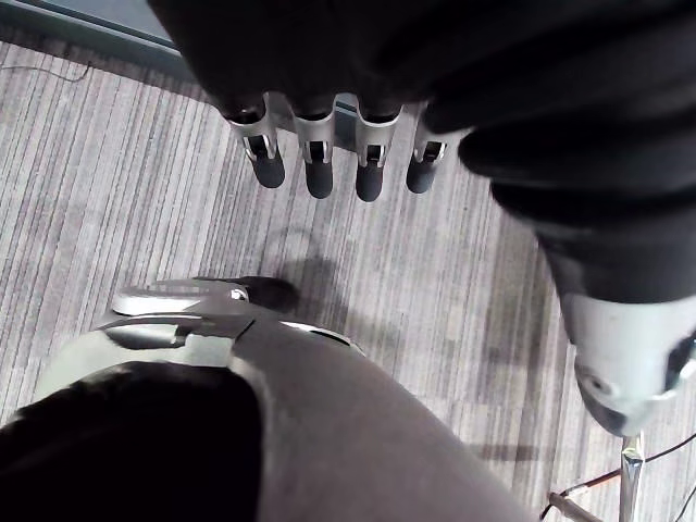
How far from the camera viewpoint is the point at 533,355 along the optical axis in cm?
74.8

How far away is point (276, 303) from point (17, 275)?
37.3 centimetres

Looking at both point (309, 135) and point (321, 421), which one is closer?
point (321, 421)

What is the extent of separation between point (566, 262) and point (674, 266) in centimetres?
1.9

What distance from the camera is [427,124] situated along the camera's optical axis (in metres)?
0.078

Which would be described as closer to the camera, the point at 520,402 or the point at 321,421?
the point at 321,421

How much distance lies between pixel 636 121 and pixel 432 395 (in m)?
0.683

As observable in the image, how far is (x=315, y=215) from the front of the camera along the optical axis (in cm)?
61.6

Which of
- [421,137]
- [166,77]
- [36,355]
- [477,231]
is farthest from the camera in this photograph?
[477,231]

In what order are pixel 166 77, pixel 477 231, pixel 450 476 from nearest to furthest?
pixel 450 476 < pixel 166 77 < pixel 477 231

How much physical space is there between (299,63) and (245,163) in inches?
22.17

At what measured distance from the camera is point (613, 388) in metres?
0.096

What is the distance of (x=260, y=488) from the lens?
0.285 ft

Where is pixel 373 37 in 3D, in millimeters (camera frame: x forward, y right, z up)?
(62, 3, 43)

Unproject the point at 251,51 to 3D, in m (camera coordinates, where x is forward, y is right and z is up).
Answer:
(0.070, -0.022, 0.047)

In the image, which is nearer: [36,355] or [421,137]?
[421,137]

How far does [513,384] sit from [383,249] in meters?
0.421

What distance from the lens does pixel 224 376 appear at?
0.412 ft

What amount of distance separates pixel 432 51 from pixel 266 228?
0.560 meters

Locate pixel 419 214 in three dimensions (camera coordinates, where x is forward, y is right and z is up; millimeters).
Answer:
(681, 127, 115)

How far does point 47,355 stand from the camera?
484 millimetres

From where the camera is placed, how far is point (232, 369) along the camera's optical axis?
0.129 m

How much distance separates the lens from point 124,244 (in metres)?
0.524
